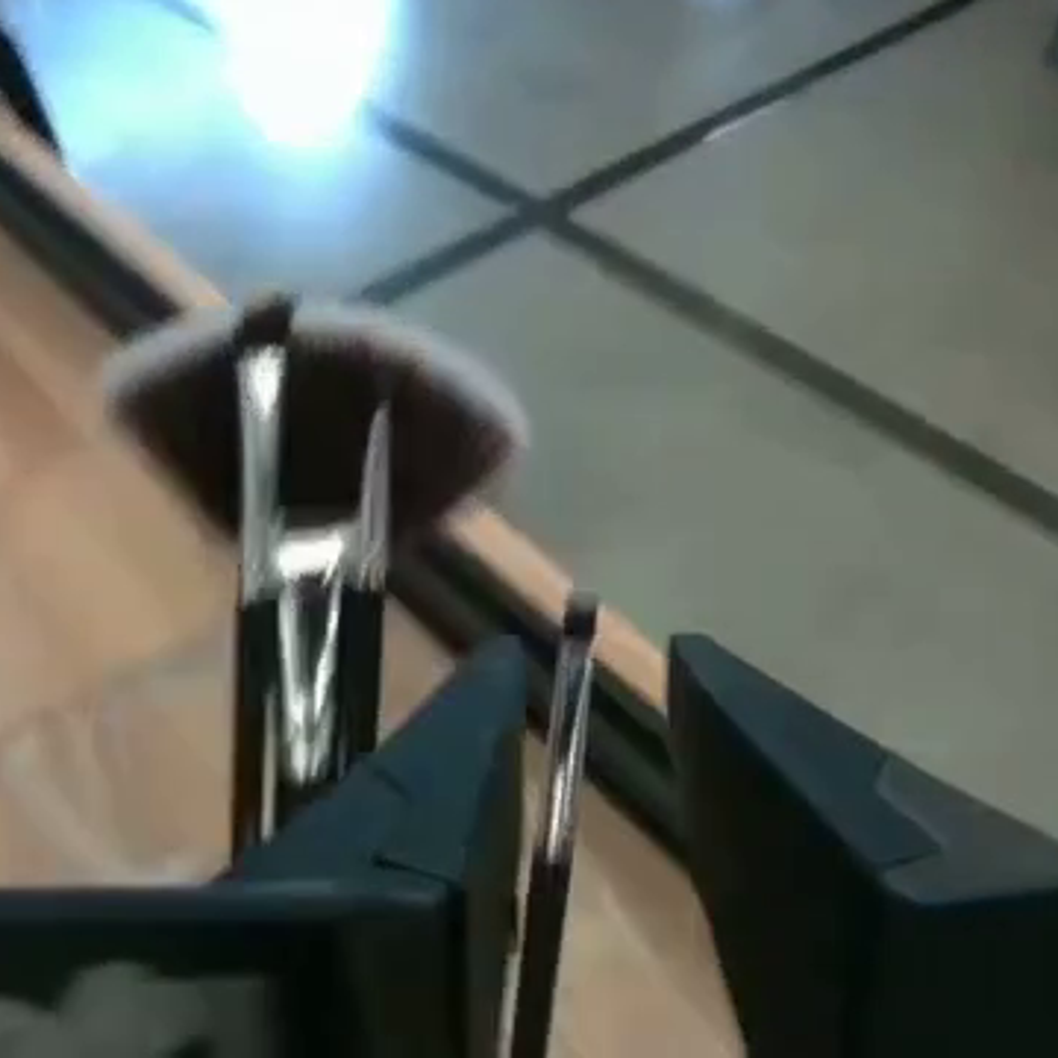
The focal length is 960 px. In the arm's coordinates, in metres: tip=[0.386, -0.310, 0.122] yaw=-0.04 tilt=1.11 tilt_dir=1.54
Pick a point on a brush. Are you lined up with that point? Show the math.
Brush: at (321, 421)
Going straight down, the gripper lands at: (579, 1009)
Error right in the picture: about -0.046 m
Error up in the picture: about 0.063 m
Picture right, in the arm's axes = (cos(yaw), sin(yaw)) = (cos(-0.04), sin(-0.04)) = (0.999, -0.040)
Picture up, in the arm's axes = (-sin(yaw), cos(yaw)) = (0.040, 0.999)
Move = error right * picture right + error up * picture up = -0.046 * (0.999, -0.040) + 0.063 * (0.040, 0.999) = (-0.043, 0.065) m
Target = tip + move = (0.386, -0.310) + (-0.043, 0.065) = (0.343, -0.245) m
Distance to move = sqrt((-0.043)^2 + 0.065^2) = 0.078 m
Lined up (within 0.02 m)? 0.078 >= 0.02, so no
